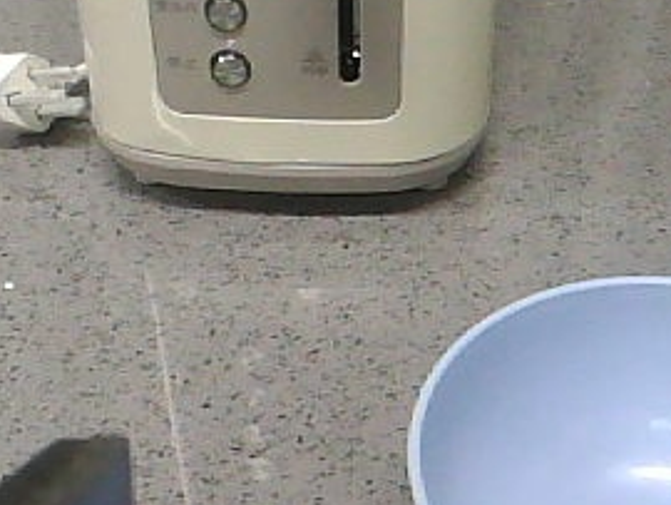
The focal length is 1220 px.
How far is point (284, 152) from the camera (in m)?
0.429
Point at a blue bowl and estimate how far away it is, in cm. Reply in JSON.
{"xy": [580, 424], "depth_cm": 33.8}
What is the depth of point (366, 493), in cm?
34.2
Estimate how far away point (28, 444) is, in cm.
35.4
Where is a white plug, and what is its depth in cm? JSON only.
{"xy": [21, 93], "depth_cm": 47.3}
